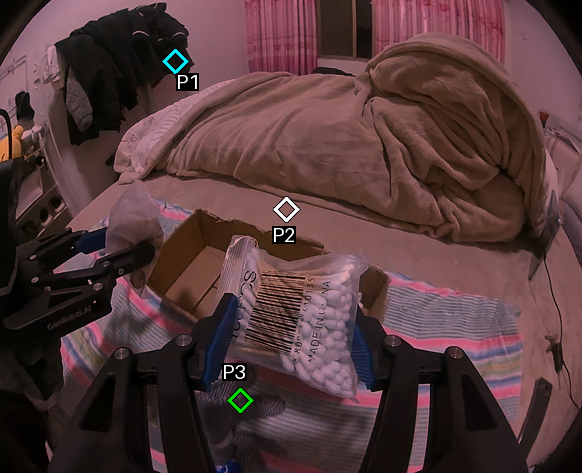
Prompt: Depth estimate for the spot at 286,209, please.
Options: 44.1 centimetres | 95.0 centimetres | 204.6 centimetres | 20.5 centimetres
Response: 44.1 centimetres

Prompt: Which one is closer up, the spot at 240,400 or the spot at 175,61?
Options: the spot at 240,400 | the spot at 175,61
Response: the spot at 240,400

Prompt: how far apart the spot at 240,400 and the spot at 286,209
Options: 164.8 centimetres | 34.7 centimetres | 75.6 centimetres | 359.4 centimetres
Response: 34.7 centimetres

